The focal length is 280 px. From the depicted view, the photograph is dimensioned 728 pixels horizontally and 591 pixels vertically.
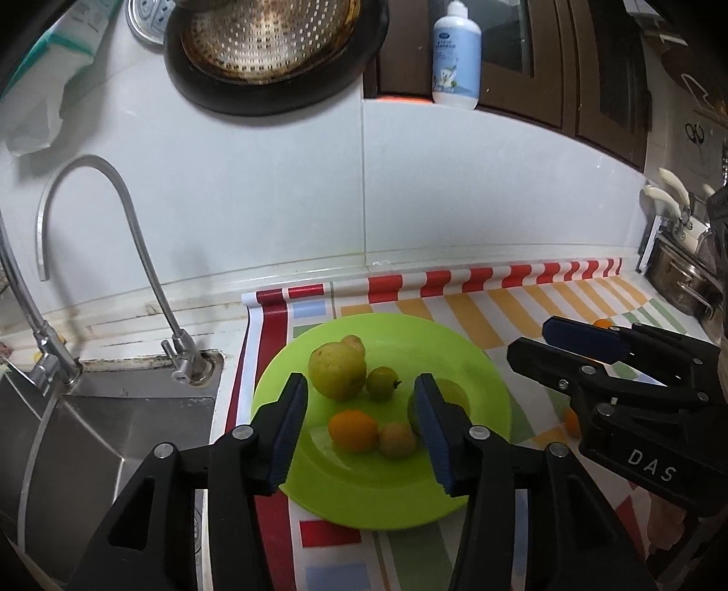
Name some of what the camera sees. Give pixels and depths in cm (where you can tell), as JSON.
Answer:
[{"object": "small green fruit", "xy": [382, 383], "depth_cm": 22.5}, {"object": "curved tap", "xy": [150, 272], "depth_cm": 20.2}, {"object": "black pan", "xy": [269, 41]}, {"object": "white bottle", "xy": [456, 54]}, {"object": "steel sink", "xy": [113, 423]}, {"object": "big yellow-green fruit", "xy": [336, 374], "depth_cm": 21.6}]

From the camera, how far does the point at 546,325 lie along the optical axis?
14.5cm

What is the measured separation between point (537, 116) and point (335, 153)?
0.356 metres

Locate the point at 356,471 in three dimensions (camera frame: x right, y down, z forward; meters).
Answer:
(-0.003, 0.121, 0.183)

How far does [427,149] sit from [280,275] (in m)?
0.232

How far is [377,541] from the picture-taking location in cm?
14.2

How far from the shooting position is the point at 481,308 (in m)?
0.347

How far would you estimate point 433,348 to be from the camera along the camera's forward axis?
0.904 ft

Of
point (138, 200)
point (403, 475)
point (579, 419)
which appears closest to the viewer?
point (579, 419)

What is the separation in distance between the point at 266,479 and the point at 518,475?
73 mm

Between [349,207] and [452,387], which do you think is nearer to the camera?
[452,387]

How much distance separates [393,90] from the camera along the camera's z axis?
0.279m

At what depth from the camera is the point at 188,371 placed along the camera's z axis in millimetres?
248

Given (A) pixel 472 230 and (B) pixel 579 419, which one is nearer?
(B) pixel 579 419

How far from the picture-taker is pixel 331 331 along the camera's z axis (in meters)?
0.293

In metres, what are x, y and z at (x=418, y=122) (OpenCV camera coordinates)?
(0.063, -0.205, 0.254)

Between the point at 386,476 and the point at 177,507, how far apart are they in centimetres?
16.3

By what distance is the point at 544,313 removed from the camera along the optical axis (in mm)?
334
